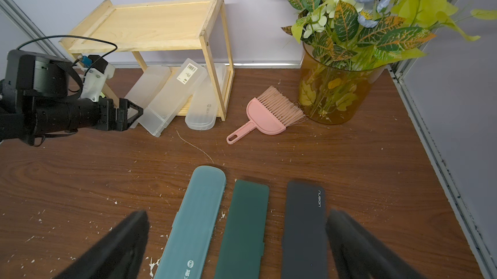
(1) how much further does the gripper need to advance to be level with the green case at (243, 245)
Give it in inches.
Solution: 5.5 inches
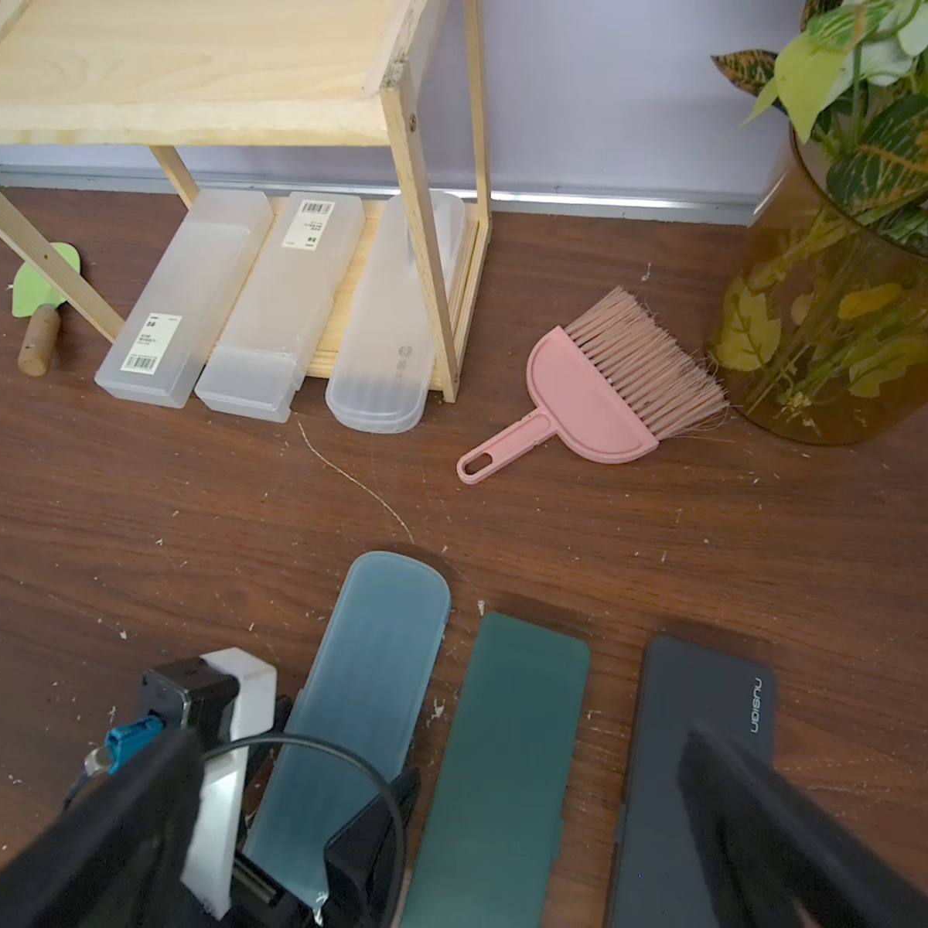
(2) how much further does the gripper need to advance to be level with the teal case at (492, 839)
Give it in inches.
Solution: 4.3 inches
